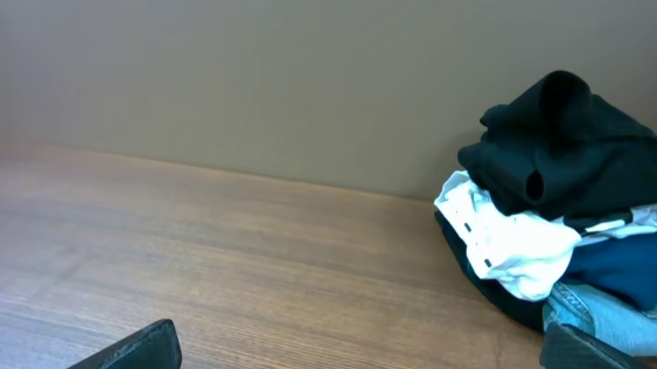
For the fingers to line up with the black garment near [566, 159], the hand should shift 19.9 cm right.
Measured at the fingertips, my distance to the cloth near [519, 244] is 30.0 cm.
Measured sideways from the fingers, the position of the dark fabric near [642, 266] is 24.3 cm right.
Looking down the gripper's axis, the fingertips are behind the black garment near [566, 159] by 29.8 cm.
